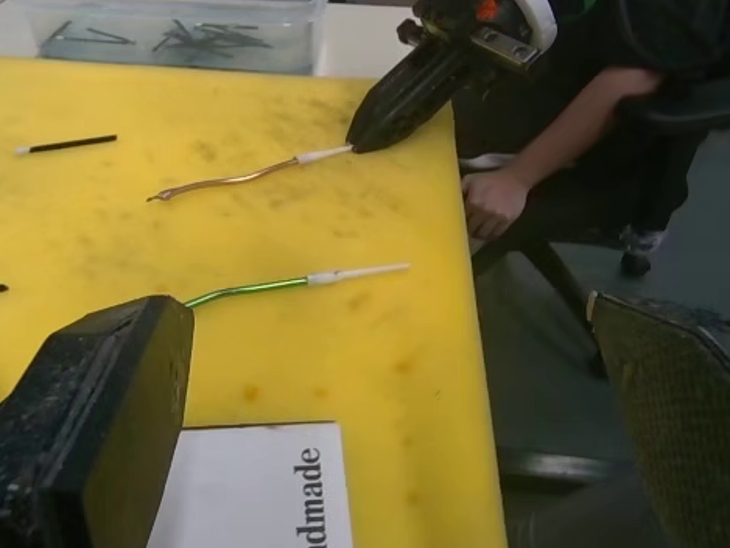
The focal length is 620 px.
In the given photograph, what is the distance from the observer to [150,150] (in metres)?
0.326

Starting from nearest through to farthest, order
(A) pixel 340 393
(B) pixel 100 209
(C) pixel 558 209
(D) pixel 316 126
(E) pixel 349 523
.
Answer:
(E) pixel 349 523 < (A) pixel 340 393 < (B) pixel 100 209 < (D) pixel 316 126 < (C) pixel 558 209

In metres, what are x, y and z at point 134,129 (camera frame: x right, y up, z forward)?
(-0.131, 0.081, 0.343)

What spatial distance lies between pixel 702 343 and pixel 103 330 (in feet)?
0.236

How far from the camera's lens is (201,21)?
41.7cm

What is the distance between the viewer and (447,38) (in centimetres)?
31.9

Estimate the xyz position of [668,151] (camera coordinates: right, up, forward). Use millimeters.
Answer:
(428, 172, 887)

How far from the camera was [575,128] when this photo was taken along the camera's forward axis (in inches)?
34.01

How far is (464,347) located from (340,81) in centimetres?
23.8

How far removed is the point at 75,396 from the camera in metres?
0.063

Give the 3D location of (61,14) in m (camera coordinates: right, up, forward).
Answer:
(-0.212, 0.181, 0.416)

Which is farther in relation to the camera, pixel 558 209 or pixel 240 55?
pixel 558 209

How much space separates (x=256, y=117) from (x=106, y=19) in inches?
6.12

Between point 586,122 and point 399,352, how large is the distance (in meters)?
0.727

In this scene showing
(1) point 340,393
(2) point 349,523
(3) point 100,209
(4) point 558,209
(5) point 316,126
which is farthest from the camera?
(4) point 558,209

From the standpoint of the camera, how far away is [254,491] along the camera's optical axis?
0.577 ft

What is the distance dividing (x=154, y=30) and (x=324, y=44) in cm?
15.4

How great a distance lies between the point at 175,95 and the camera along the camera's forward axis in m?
0.380

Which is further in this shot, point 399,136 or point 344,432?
point 399,136

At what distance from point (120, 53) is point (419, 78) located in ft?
0.783

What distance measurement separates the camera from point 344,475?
0.183 m

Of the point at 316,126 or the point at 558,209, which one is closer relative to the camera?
the point at 316,126

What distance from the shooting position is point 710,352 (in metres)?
0.072
